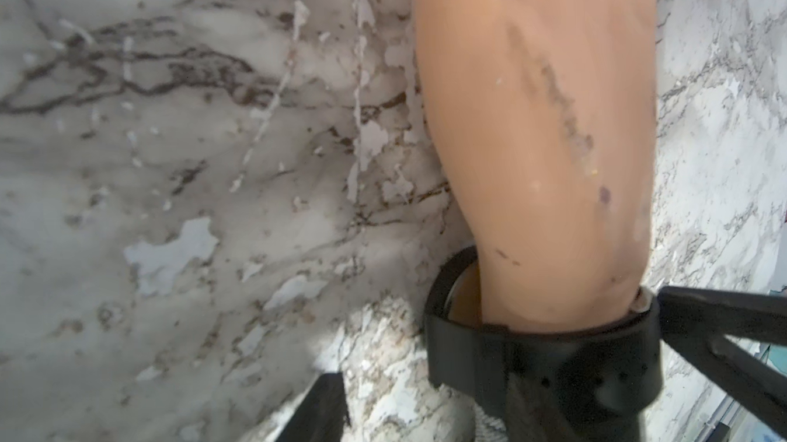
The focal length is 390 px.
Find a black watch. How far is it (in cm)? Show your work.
Position in the image: (598, 368)
Opposite edges: (423, 317), (661, 374)
Size in pixels = sqrt((661 - 423)**2 + (374 - 317)**2) = 245 px
Actual size ~ 6.6 cm
Depth = focal length * actual size / size in pixels = 390 * 6.6 / 245 = 10.5 cm
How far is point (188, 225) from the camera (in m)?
0.078
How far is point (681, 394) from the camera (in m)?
0.328
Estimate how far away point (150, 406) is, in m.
0.079
